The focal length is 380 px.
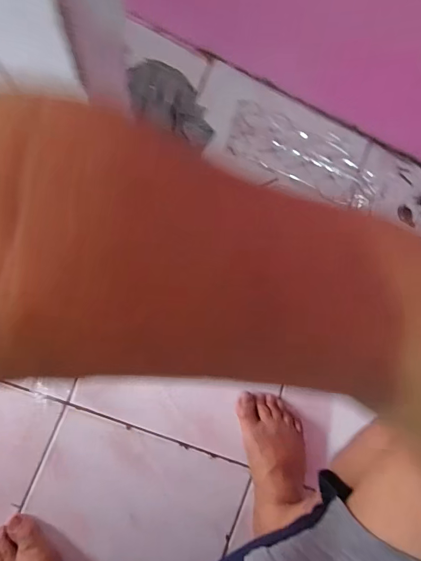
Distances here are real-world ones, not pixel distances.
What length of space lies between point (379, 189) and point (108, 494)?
2.079 feet

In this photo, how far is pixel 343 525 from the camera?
0.29 m

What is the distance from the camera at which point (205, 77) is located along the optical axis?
24.52 inches

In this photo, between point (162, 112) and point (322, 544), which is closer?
point (322, 544)

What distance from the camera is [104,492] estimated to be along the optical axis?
1.819 feet

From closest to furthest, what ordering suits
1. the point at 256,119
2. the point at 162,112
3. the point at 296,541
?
the point at 296,541
the point at 162,112
the point at 256,119

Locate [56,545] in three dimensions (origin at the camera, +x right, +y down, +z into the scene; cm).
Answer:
(-20.9, 36.0, 52.3)

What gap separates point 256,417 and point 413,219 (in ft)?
1.37

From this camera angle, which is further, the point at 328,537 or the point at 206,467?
the point at 206,467

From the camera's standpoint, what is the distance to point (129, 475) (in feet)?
1.85

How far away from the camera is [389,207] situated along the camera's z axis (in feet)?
2.12

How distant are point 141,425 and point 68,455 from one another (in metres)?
0.11

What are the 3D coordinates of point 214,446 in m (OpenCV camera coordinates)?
(0.006, 0.253, 0.588)

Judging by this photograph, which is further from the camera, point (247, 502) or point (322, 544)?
point (247, 502)

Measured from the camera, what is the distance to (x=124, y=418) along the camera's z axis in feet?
1.86

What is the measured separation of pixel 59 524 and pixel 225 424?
10.51 inches

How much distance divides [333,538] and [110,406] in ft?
1.20

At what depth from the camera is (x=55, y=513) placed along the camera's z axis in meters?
0.54

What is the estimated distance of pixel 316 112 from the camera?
65.7cm

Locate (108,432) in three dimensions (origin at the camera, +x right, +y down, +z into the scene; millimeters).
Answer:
(-149, 223, 562)

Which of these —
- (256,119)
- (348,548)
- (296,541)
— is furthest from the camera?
(256,119)

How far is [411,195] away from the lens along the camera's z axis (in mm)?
676
